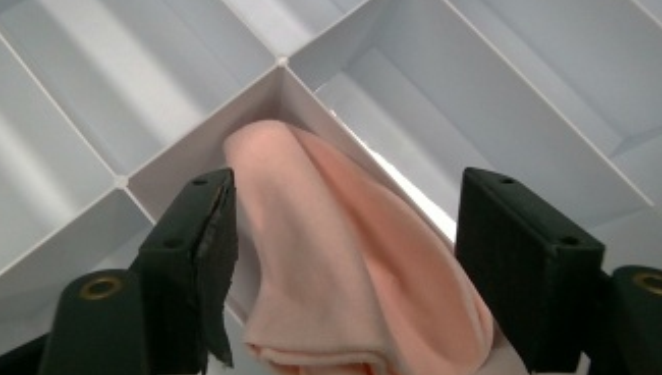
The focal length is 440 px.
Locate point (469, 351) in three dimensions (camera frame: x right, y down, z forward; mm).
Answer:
(40, 48, 132)

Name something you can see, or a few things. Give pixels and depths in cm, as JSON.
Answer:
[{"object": "white plastic divided tray", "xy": [84, 47], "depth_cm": 17.7}, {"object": "soft pink folded cloth", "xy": [359, 282], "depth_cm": 10.8}]

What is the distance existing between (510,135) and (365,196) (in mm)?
72

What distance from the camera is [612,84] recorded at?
19.2cm

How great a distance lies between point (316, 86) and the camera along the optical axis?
0.605 ft

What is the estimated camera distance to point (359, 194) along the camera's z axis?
138mm

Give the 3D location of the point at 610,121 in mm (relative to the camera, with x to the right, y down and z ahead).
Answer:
(126, -30, 204)

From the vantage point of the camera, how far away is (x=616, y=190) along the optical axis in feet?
0.496

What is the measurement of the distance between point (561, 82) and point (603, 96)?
0.062 feet

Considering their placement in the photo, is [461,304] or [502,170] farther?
[502,170]

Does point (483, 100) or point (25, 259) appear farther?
point (483, 100)

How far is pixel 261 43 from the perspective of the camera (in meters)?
0.137

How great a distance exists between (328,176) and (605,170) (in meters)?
0.091

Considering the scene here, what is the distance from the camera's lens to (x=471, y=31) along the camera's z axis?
5.97 inches

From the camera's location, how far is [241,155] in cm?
14.2

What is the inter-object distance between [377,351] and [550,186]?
0.110m

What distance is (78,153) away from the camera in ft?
0.550

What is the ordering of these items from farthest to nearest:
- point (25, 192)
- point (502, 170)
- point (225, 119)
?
point (502, 170) → point (25, 192) → point (225, 119)
